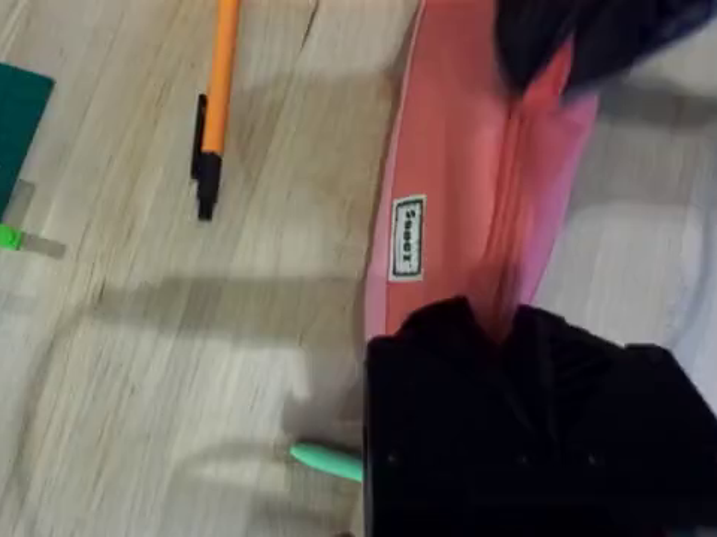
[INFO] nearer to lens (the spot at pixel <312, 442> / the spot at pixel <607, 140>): the spot at pixel <312, 442>
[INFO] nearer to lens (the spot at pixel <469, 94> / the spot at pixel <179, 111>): the spot at pixel <469, 94>
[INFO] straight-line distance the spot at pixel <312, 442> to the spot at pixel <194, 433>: 5.6 cm
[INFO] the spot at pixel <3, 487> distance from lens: 24.4 cm
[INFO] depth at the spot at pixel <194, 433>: 25.7 cm
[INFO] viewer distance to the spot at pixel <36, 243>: 26.0 cm
